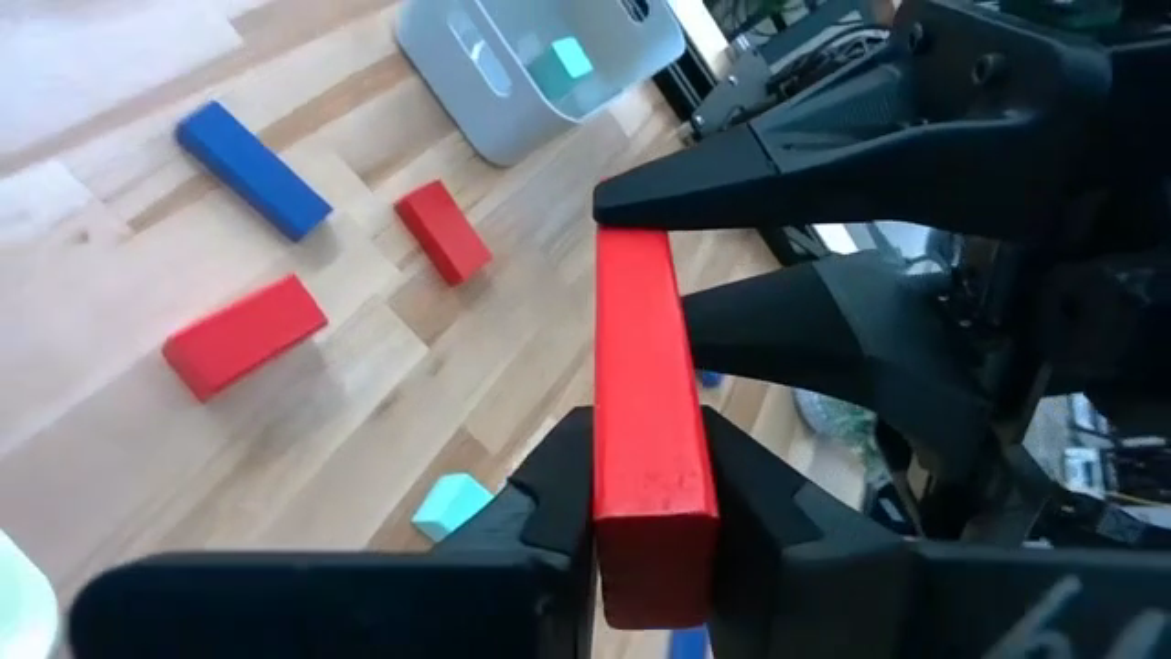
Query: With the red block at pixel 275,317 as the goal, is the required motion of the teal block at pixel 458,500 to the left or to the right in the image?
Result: left
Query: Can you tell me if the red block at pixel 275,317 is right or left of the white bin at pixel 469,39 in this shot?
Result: left
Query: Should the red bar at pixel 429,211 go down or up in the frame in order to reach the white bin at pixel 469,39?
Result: up
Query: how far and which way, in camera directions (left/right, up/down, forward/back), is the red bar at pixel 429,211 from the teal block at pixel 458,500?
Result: 2.8 centimeters to the left / 16.2 centimeters up / 4.8 centimeters forward
